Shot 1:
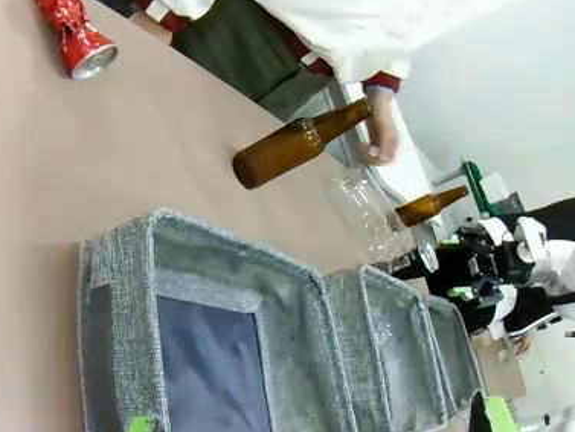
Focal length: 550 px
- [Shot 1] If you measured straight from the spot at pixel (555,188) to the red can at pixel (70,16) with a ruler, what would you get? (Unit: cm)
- Around 267.0 cm
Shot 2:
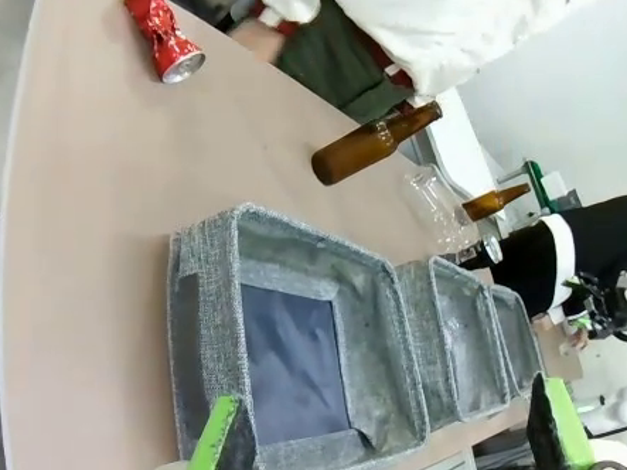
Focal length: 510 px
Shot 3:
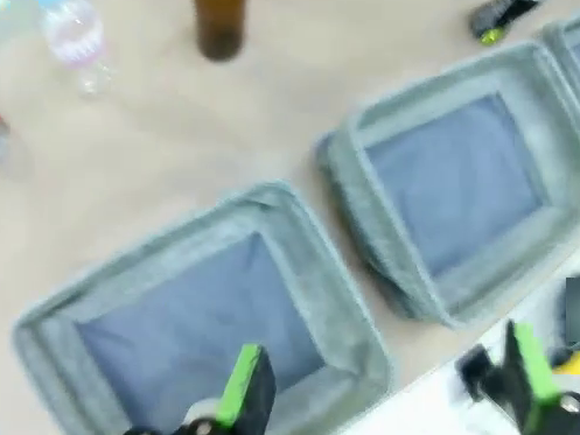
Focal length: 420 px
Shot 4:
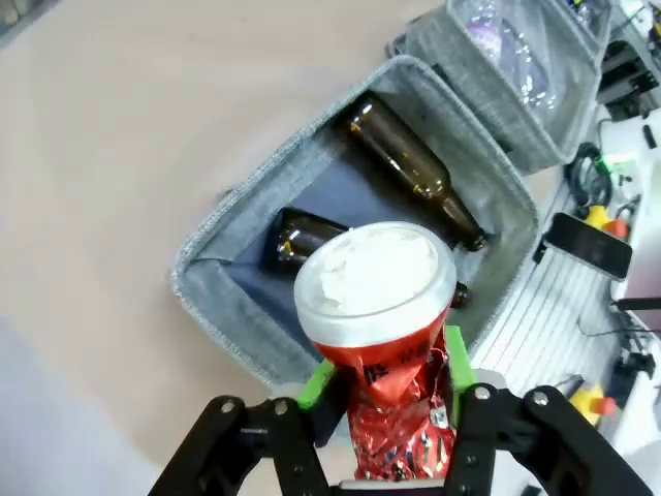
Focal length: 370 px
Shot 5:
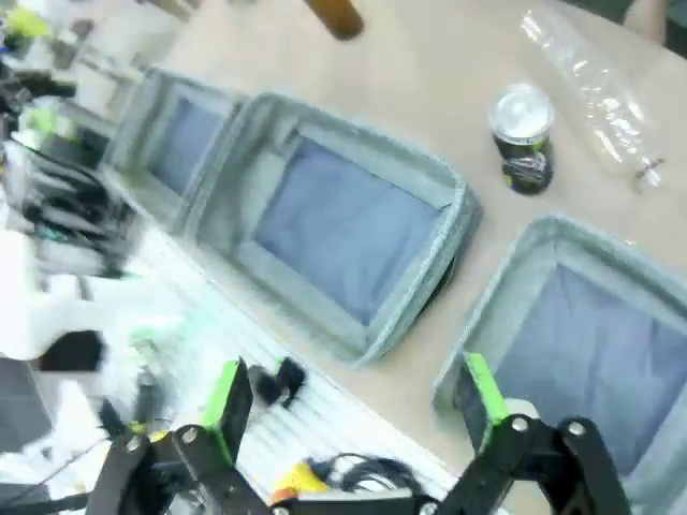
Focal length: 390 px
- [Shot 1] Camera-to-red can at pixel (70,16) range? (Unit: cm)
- Around 49.0 cm
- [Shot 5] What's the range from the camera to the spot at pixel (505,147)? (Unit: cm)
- Around 29.9 cm
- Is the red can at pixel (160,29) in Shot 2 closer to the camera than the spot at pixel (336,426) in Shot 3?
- No
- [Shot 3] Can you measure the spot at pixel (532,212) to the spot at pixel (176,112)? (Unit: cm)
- Around 43.2 cm
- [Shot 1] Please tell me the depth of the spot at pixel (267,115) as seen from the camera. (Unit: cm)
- Around 89.2 cm
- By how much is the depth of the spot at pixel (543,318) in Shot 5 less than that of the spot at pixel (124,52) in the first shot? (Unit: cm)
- 25.3 cm
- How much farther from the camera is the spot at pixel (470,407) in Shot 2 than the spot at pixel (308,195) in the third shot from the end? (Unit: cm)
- 35.6 cm
